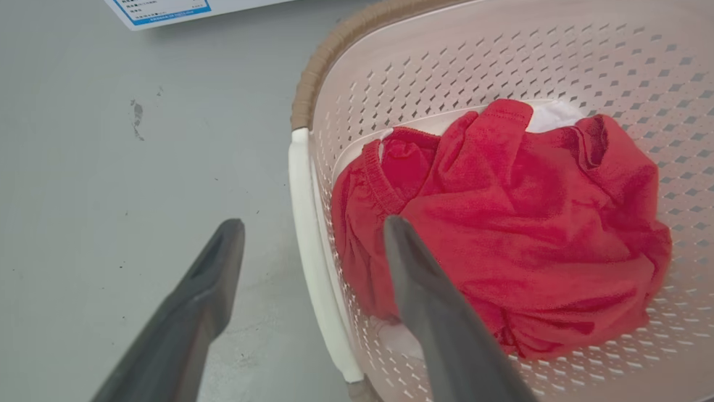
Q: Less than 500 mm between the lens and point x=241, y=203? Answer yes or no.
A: Yes
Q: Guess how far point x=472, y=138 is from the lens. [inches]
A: 11.8 in or so.
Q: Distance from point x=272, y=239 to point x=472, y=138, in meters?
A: Approximately 0.192 m.
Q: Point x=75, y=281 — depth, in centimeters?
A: I'd say 30.3 cm.
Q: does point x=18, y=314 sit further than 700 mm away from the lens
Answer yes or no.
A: No
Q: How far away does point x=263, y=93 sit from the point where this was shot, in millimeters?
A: It's about 334 mm away.
